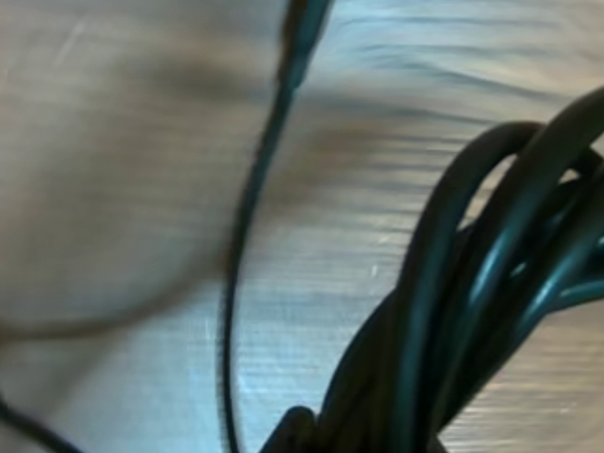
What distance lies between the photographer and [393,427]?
0.247 ft

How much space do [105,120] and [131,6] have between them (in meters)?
0.031

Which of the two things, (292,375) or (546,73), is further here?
(292,375)

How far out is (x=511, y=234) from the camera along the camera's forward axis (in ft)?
0.260

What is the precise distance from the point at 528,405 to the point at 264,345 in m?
0.095

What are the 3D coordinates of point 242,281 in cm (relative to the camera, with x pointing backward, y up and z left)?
(-18.6, -1.7, 1.7)

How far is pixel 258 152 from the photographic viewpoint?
17.6cm

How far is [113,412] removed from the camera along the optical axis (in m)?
0.195

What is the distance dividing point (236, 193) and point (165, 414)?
7.5 cm

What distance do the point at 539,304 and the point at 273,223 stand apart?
0.110 metres

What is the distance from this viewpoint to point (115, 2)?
16.3cm

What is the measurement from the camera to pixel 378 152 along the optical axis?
178 millimetres

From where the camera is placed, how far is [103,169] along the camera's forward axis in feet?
0.572

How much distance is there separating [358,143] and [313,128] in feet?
0.045

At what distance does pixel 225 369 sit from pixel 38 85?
97 millimetres

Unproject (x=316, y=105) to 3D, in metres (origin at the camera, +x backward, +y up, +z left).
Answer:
(-0.173, 0.034, -0.005)

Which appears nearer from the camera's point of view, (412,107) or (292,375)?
(412,107)

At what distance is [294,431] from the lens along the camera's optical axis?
8.4cm

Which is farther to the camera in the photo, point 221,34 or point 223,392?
point 223,392

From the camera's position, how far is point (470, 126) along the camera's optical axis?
17.8 cm

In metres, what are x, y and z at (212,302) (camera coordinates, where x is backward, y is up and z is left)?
(-0.187, -0.023, 0.026)
